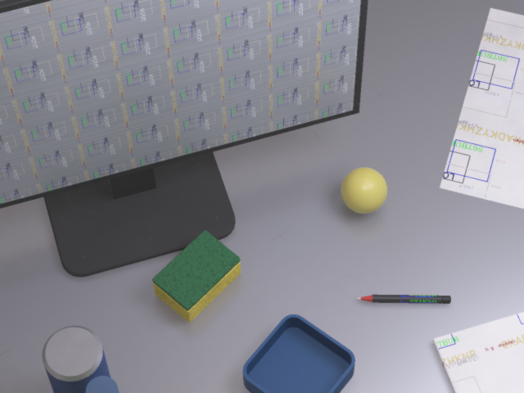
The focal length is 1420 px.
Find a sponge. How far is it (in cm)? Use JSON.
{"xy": [196, 276], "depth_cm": 167.7}
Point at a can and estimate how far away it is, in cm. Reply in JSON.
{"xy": [74, 359], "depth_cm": 153.2}
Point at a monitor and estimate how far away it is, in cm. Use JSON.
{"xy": [158, 110], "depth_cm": 161.4}
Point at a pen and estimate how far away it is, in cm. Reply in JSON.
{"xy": [407, 299], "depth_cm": 168.9}
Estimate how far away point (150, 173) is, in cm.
173.9
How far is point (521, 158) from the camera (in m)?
1.798
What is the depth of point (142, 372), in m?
1.655
